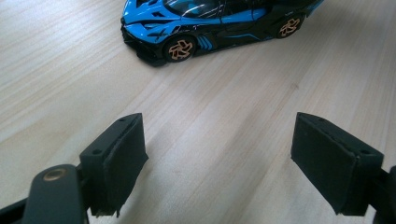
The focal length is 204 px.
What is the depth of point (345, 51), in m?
0.17
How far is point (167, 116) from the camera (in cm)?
12.5
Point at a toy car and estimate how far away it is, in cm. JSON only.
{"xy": [210, 23], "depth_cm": 13.5}
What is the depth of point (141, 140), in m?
0.09
